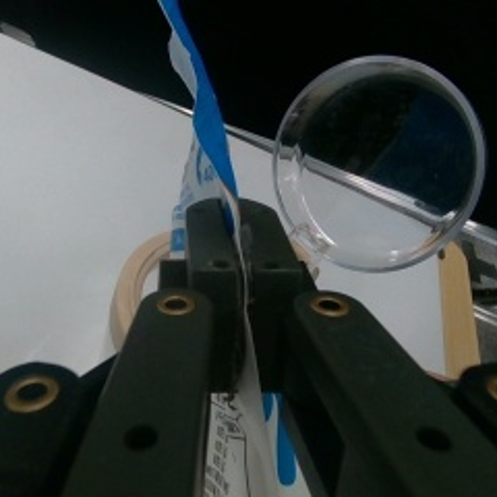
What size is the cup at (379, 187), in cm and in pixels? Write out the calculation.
Real size ≈ 7.8 cm
Edge pixels: (379, 56), (379, 272)
Apparent size = 272 - 56 = 216 px
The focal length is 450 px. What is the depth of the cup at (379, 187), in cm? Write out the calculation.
Distance from the camera = focal length · real size / apparent size = 450 · 7.8 / 216 = 16.2 cm
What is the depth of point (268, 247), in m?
0.098
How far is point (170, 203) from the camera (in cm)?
34.2
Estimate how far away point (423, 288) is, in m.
0.363
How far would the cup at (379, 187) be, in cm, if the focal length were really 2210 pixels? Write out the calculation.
Distance from the camera = focal length · real size / apparent size = 2210 · 7.8 / 216 = 79.8 cm
